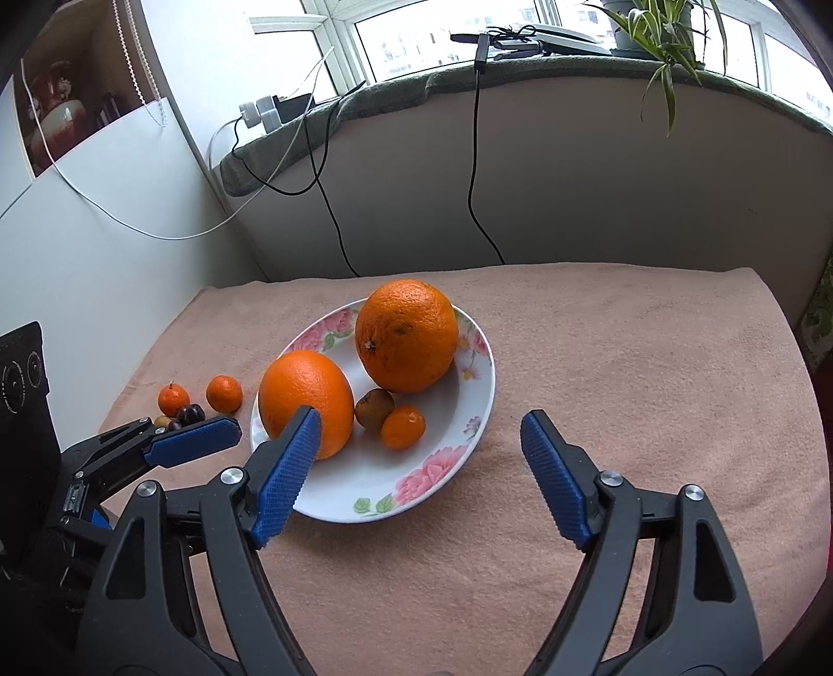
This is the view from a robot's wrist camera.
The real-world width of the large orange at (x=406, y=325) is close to 6 cm.
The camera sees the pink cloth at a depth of 16 cm.
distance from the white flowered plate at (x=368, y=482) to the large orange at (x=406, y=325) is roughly 10 cm
